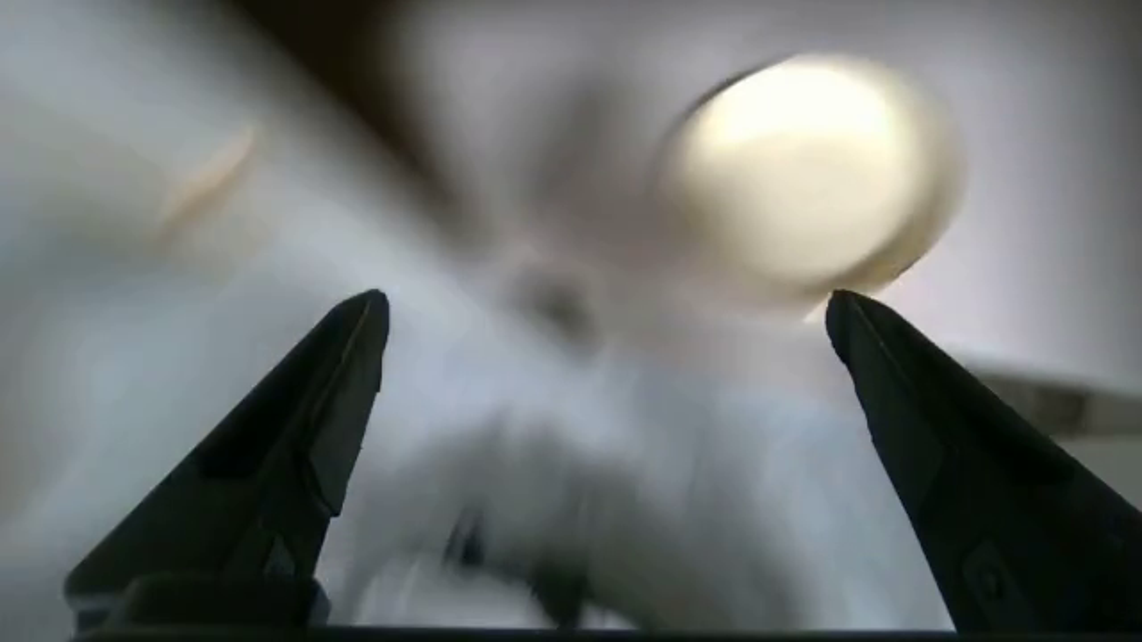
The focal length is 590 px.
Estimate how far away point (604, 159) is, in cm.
38.8
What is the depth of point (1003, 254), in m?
0.305
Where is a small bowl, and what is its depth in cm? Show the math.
Position in the image: (812, 170)
Opposite edges: (710, 255), (922, 94)
Apparent span = √((922 − 710)² + (255 − 94)²) = 266 px
Actual span ≈ 15.4 cm
Depth = focal length × actual span / apparent span = 590 × 15.4 / 266 = 34.2 cm
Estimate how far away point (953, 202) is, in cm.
31.9
